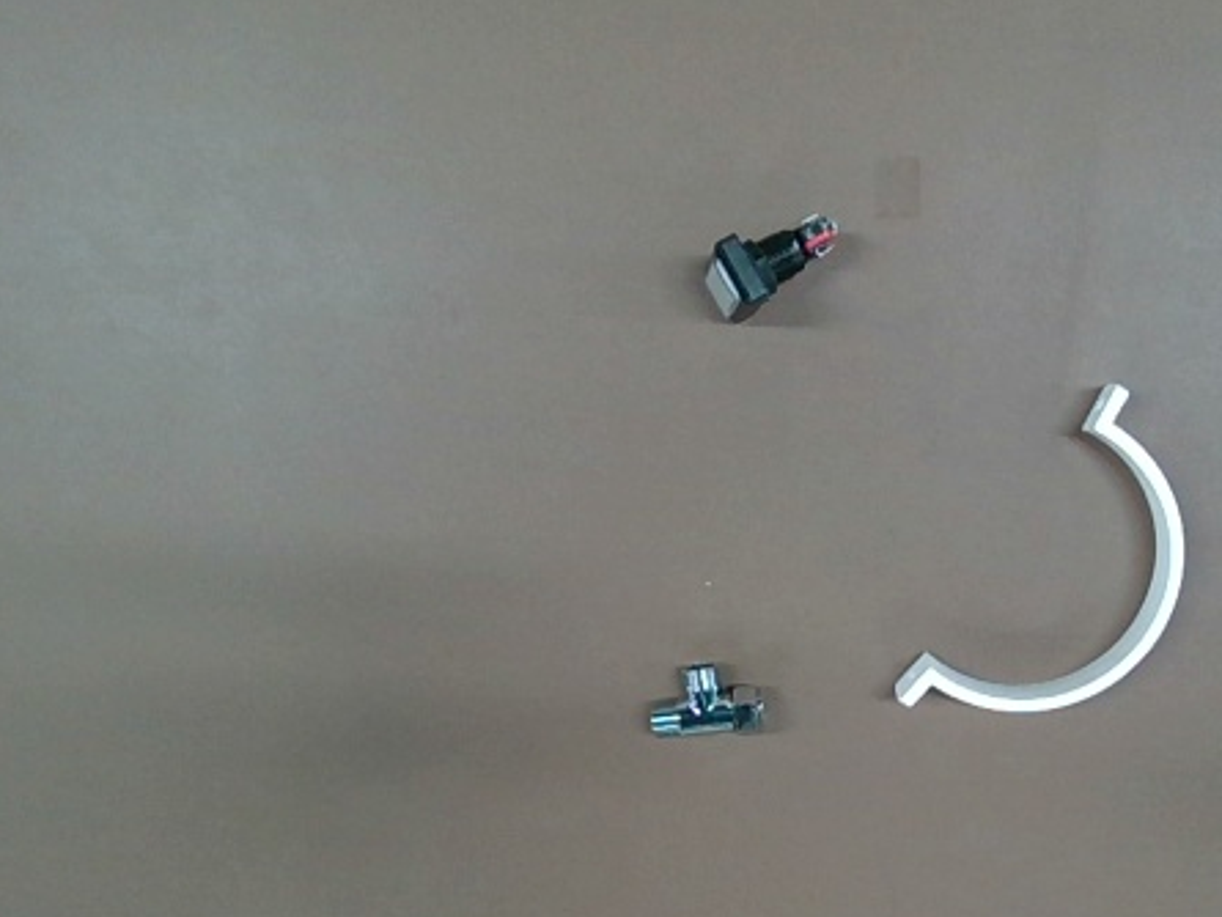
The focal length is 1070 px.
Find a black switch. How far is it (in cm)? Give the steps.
Position in the image: (762, 264)
Endpoints: (712, 296), (808, 218)
Span in pixels = √((808 - 712)² + (296 - 218)²) = 124 px
Actual span ≈ 5.9 cm
Distance = focal length × actual span / span in pixels = 1070 × 5.9 / 124 = 50.9 cm
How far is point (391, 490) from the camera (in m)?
0.561
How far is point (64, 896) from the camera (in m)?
0.600
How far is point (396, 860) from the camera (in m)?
0.591
